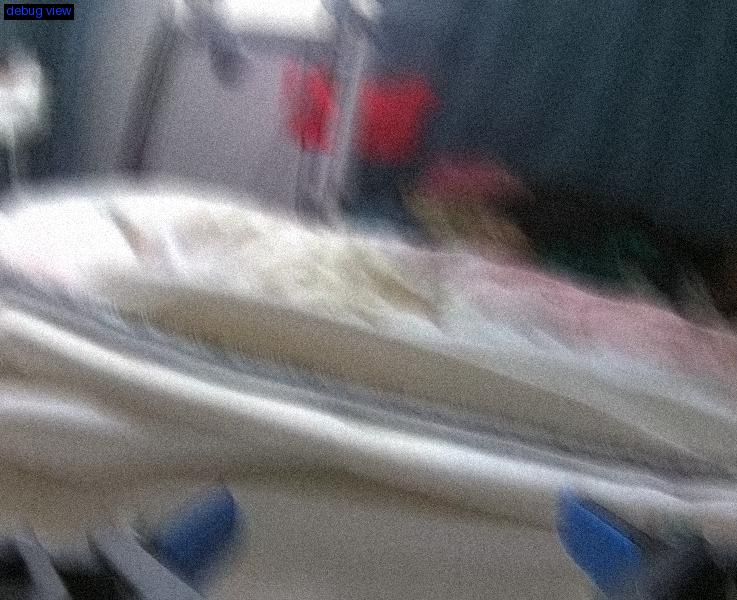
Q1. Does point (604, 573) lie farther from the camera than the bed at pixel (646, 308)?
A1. no

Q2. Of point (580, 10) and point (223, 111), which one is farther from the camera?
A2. point (223, 111)

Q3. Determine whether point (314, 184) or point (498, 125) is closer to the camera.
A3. point (314, 184)

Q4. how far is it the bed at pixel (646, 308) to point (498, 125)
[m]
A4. ~1.10 metres

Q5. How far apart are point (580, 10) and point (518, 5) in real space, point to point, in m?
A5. ~0.20 metres

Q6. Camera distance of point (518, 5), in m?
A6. ~1.41 metres

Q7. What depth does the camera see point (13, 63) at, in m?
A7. ~1.35 metres

